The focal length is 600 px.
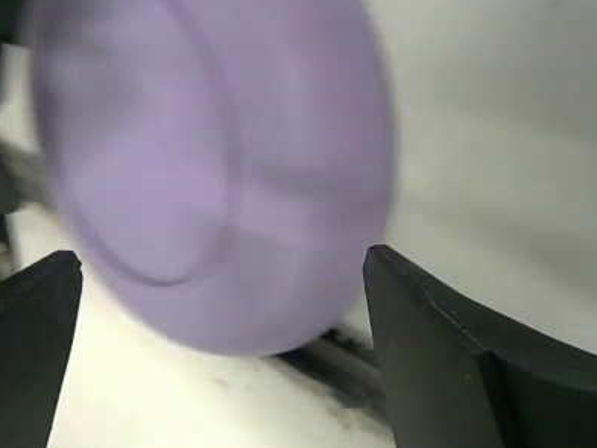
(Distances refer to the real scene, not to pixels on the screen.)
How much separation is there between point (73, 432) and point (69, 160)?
26.0cm

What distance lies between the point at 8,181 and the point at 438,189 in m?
0.163

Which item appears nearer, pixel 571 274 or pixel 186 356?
pixel 571 274

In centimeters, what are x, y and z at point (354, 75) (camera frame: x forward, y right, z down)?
(17.4, 1.6, -4.3)

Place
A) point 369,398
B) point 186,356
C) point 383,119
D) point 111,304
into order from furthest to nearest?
1. point 111,304
2. point 186,356
3. point 369,398
4. point 383,119

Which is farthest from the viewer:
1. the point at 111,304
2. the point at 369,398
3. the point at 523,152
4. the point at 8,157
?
the point at 8,157

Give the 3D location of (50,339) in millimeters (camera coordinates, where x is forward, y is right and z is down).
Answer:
(123, -52, 24)

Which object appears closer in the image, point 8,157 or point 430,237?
point 430,237

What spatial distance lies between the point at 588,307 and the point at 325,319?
0.083 metres

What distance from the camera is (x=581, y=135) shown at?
14.5cm

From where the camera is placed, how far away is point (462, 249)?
176 millimetres

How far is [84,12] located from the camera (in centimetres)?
21.6

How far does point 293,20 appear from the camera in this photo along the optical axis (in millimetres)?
173

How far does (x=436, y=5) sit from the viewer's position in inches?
6.12

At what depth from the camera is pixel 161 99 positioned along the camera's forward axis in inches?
8.06

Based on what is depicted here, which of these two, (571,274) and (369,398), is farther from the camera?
(369,398)

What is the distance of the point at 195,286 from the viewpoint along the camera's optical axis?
0.740 ft

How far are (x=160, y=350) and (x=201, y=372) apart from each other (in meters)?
0.032

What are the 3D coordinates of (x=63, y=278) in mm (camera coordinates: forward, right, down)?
(130, -52, 12)

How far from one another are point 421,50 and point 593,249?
0.066m

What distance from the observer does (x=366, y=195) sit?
0.607 ft

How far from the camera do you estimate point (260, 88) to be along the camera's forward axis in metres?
0.181

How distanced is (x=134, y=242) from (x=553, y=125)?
160 millimetres
